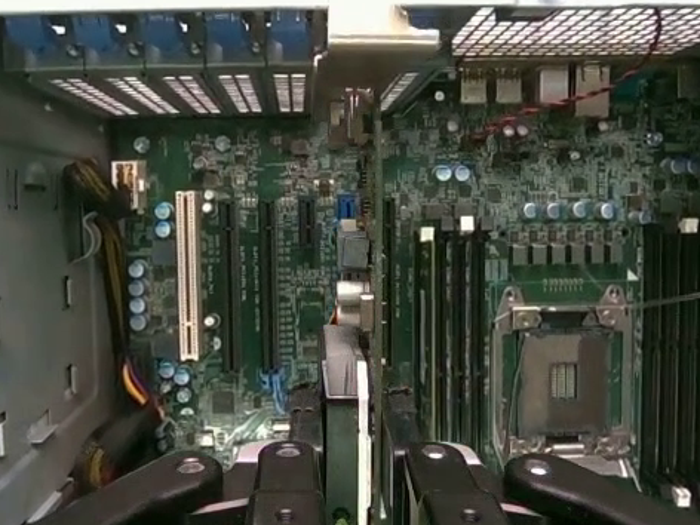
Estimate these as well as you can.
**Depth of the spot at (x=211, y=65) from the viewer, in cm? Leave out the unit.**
19.1

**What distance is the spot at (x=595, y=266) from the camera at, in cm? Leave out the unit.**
31.9

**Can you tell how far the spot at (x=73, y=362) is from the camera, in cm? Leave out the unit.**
24.9

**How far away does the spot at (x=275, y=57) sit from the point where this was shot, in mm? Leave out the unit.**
191

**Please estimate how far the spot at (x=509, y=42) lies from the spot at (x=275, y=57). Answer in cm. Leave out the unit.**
10.8

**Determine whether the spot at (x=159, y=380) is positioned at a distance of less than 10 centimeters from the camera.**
Nope

